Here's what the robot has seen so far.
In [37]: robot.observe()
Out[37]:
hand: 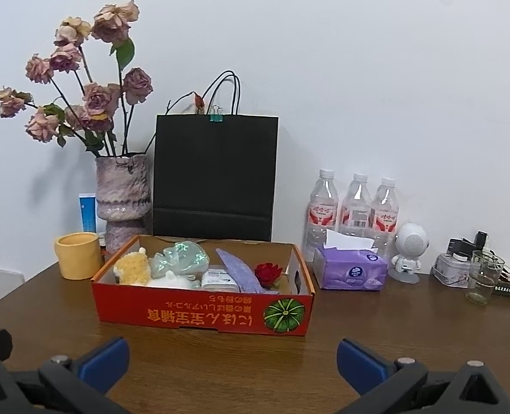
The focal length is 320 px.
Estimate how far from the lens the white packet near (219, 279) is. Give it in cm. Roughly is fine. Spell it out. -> Fifty-two centimetres.
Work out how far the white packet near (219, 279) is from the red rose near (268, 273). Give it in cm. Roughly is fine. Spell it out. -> Eleven centimetres.
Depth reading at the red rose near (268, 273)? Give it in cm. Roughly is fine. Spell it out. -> Fifty-nine centimetres.
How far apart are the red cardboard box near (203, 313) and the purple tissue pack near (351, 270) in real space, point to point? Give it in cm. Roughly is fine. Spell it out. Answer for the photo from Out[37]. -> Thirty-one centimetres.
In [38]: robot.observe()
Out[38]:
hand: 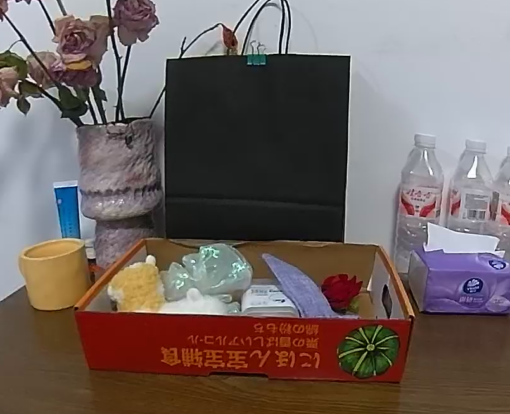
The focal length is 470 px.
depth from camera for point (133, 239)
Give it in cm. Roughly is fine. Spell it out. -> Seventy-two centimetres.
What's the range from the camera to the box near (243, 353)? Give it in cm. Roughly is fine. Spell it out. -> Forty-three centimetres.
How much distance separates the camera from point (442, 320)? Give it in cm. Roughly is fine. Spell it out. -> Fifty-five centimetres.
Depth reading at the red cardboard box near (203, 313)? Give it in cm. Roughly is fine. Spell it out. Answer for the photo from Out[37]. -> Forty-three centimetres.
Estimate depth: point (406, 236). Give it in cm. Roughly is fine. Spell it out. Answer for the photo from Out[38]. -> Sixty-seven centimetres.
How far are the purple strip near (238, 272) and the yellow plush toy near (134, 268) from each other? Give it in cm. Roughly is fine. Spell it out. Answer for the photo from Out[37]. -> Seventeen centimetres.
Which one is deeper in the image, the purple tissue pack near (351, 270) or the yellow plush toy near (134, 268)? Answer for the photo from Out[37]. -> The purple tissue pack.
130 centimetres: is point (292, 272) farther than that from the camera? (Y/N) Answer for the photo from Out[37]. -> N.
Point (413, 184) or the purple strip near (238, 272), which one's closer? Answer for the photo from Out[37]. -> The purple strip near (238, 272).
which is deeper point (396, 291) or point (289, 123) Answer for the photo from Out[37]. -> Point (289, 123).
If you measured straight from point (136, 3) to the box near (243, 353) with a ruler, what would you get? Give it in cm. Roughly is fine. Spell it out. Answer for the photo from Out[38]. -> Forty-six centimetres.
